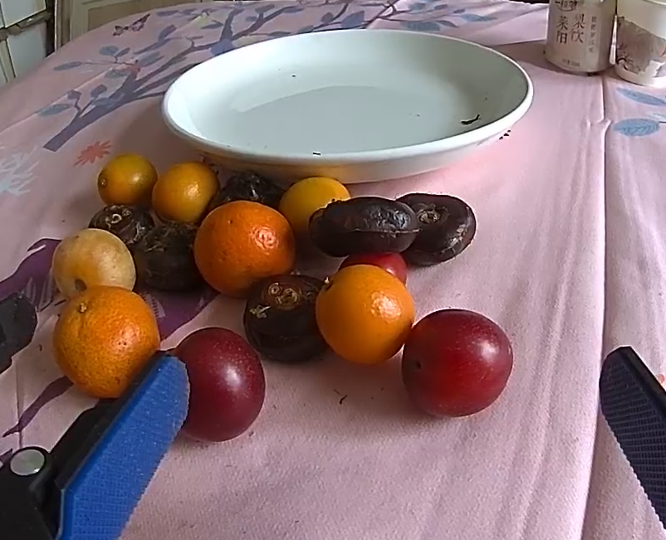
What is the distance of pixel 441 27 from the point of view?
51.0cm

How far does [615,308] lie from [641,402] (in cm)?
13.4

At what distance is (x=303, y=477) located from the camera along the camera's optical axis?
0.554ft

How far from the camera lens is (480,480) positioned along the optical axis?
0.16m

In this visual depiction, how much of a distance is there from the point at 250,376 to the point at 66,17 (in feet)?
5.16

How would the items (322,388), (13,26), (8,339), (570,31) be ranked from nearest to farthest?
1. (8,339)
2. (322,388)
3. (570,31)
4. (13,26)

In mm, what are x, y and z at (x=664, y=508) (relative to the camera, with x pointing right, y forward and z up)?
(58, 72, -46)

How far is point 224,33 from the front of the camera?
0.56 meters

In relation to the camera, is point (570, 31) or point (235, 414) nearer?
point (235, 414)

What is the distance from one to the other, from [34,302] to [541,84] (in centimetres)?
41.4

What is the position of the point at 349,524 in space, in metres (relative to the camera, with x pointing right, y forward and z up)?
(0.003, 0.152, -0.083)

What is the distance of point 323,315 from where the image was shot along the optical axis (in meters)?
0.18

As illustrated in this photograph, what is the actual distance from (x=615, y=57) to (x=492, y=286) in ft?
1.05

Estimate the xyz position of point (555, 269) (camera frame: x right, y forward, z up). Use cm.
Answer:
(10.5, 22.8, -0.1)

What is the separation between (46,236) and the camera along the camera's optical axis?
0.29 m

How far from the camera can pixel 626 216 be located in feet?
0.81

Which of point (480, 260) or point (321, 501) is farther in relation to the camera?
point (480, 260)

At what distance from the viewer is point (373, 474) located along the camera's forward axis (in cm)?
16.6

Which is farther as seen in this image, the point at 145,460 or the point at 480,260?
the point at 480,260

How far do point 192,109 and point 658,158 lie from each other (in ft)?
1.07

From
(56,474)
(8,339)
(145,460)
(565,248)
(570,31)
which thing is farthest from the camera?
(570,31)

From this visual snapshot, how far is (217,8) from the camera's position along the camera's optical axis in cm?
63.1

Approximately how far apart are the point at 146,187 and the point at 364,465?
7.89 inches
